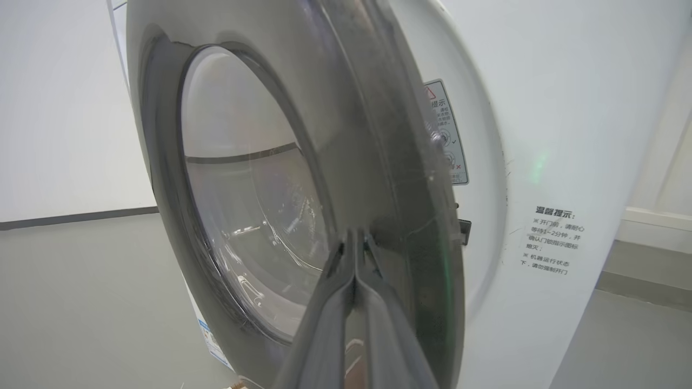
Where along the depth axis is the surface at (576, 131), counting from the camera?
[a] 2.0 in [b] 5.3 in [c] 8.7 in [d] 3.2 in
b
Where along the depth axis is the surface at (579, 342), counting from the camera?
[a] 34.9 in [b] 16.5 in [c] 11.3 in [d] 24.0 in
d
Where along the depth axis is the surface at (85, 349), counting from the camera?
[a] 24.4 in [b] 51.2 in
a
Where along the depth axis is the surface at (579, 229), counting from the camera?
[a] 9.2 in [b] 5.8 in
b
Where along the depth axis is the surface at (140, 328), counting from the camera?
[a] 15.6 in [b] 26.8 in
b
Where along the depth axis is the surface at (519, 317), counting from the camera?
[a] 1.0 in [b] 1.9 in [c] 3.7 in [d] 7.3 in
d
